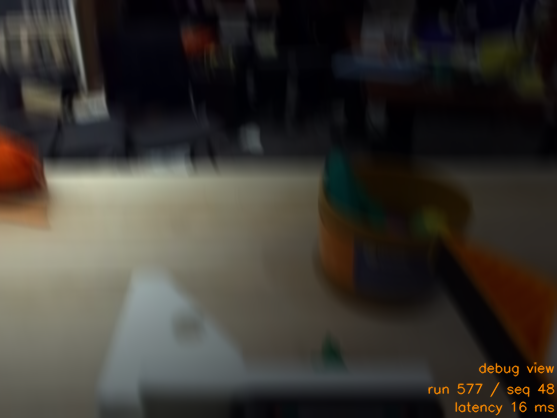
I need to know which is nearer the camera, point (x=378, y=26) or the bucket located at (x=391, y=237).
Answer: bucket located at (x=391, y=237)
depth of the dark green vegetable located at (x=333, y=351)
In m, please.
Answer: 0.32
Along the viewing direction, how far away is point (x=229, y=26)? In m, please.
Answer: 3.96
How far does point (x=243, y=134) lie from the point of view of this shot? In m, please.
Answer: 3.29
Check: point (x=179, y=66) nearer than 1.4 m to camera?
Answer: no
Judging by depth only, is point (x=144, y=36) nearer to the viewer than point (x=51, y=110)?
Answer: yes
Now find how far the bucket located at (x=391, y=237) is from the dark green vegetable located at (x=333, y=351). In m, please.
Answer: 0.10
